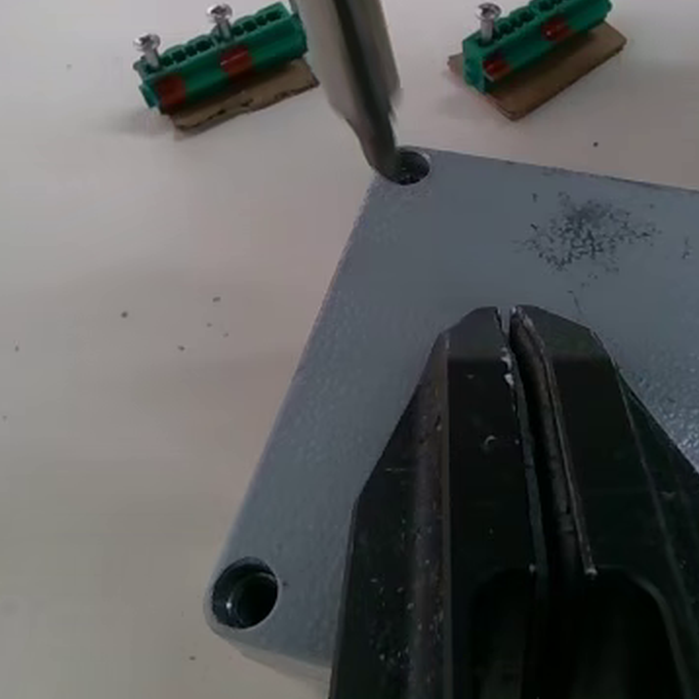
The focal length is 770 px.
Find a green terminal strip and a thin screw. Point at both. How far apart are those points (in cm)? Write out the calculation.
Green terminal strip: at (573, 6), depth: about 20.7 cm
Thin screw: at (491, 10), depth: about 19.6 cm
Difference in the image plane: about 2.4 cm
Depth difference = 20.7 - 19.6 = 1.1 cm
Total distance = sqrt(difference in the image plane^2 + depth difference^2) = sqrt(2.4^2 + 1.1^2) = 2.6 cm
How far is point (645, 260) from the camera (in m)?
0.11
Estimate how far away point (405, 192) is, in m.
0.12
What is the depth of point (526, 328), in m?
0.10
